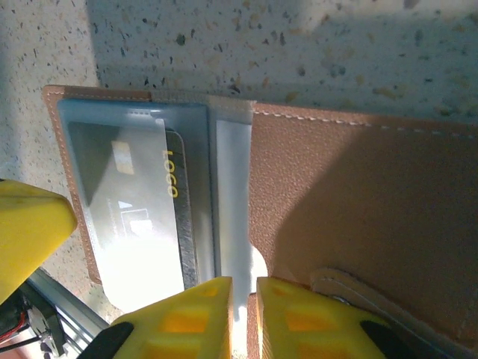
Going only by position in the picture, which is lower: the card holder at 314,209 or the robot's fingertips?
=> the robot's fingertips
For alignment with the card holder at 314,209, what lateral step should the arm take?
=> right: 18 millimeters
